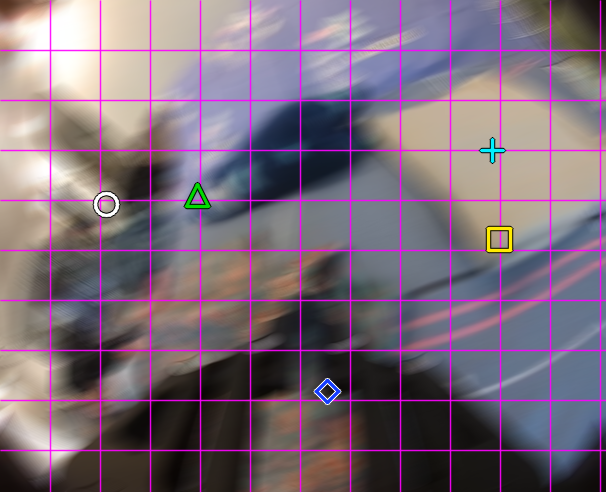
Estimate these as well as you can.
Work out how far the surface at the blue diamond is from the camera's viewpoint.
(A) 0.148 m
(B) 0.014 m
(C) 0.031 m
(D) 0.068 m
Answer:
(D) 0.068 m
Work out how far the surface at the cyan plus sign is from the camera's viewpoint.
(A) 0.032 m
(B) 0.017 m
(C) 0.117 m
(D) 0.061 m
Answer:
(C) 0.117 m
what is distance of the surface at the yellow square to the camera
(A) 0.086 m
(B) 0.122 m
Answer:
(A) 0.086 m
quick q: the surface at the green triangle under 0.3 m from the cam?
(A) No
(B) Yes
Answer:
(A) No
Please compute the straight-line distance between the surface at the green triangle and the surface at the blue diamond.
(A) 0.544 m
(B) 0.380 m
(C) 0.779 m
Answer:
(C) 0.779 m
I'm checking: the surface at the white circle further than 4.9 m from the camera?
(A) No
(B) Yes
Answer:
(A) No
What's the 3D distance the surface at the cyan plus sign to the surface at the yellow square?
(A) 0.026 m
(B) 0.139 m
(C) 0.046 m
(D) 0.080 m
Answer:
(D) 0.080 m
